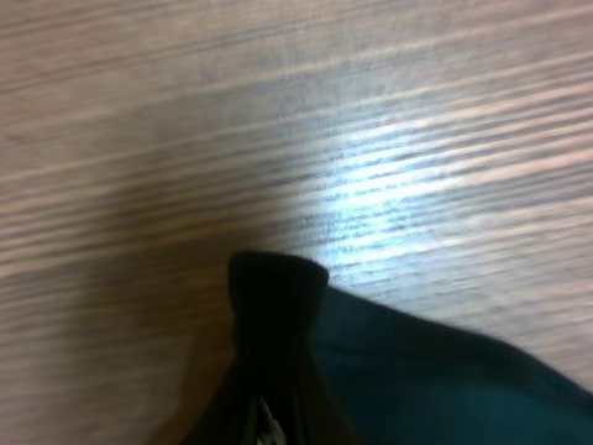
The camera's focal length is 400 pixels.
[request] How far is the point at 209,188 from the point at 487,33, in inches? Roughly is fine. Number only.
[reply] 4
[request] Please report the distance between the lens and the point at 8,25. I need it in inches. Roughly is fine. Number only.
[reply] 5
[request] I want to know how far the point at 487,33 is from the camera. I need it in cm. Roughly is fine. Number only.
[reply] 12
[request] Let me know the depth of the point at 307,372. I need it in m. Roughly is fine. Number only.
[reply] 0.08
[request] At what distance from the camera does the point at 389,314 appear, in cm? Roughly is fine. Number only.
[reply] 12
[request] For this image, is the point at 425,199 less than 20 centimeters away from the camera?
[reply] yes
